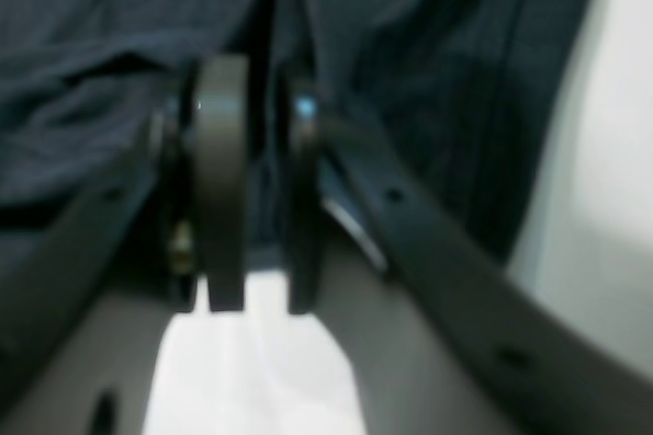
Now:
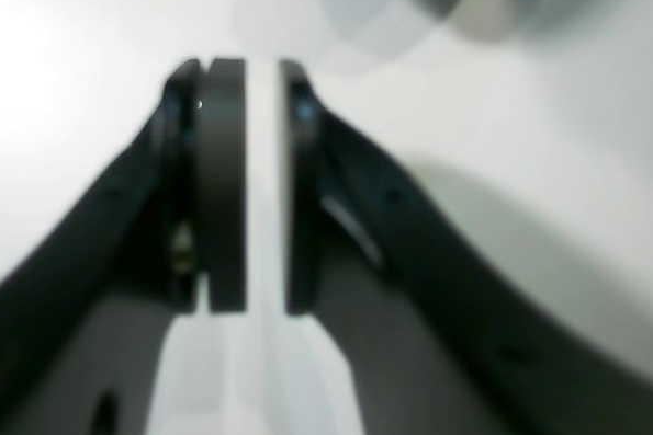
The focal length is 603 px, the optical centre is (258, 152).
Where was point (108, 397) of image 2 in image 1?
on the gripper
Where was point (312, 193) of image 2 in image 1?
on the gripper
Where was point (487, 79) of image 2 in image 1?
hidden
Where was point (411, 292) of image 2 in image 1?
on the gripper
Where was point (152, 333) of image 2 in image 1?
on the gripper
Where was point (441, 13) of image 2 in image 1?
hidden
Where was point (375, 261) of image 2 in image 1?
on the gripper
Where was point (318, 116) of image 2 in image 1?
on the gripper
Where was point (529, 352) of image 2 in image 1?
on the gripper
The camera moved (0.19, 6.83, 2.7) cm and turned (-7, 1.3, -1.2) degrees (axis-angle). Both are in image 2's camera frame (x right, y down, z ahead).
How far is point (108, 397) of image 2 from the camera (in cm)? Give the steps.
In image 1: it moves with the camera, so can't triangulate
Depth by eye: about 7.2 cm
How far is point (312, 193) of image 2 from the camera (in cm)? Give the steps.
In image 1: it moves with the camera, so can't triangulate
Depth by eye: about 9.2 cm
